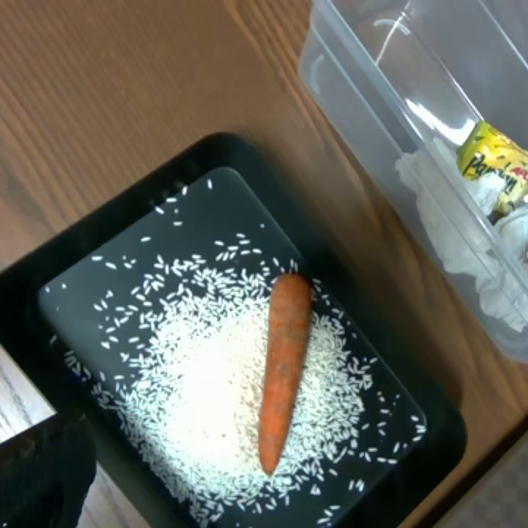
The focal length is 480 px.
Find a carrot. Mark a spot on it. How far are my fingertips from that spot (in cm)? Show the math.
Where the fingertips would meet: at (311, 433), depth ~ 9.5 cm
Carrot: at (291, 298), depth ~ 31.3 cm
Forward = object depth - fingertip depth = 31.3 - 9.5 = 21.8 cm
Right of the fingertips ~ -1.5 cm
Down from the fingertips ~ -1.2 cm
Distance = sqrt(forward**2 + right**2 + down**2) = sqrt(21.8**2 + (-1.5)**2 + (-1.2)**2) = 21.9 cm
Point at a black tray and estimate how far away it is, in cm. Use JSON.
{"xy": [24, 301], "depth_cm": 29.7}
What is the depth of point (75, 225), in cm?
29.4
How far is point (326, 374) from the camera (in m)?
0.338
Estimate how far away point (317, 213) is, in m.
0.353
